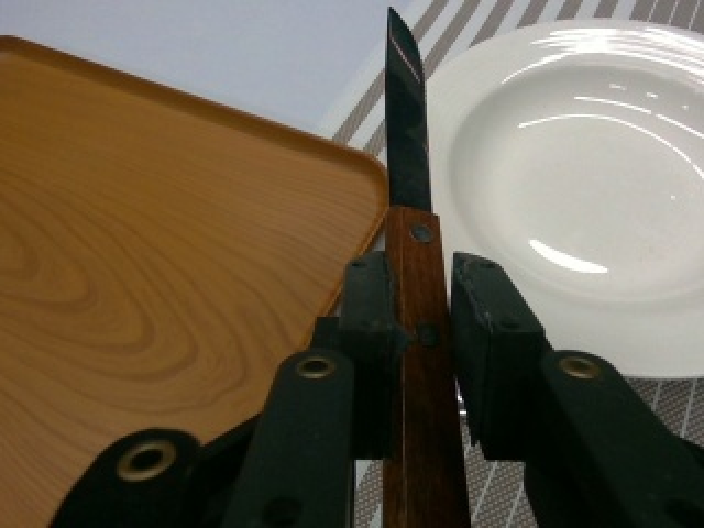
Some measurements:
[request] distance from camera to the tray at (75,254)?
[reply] 11.2 inches.
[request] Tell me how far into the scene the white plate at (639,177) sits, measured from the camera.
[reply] 9.6 inches.
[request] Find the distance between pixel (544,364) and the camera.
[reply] 2.8 inches.
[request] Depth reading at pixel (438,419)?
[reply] 3.2 inches.
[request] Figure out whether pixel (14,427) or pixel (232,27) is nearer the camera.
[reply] Pixel (14,427).
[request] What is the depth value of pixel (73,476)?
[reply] 8.7 inches.
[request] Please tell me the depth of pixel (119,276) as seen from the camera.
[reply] 10.7 inches.
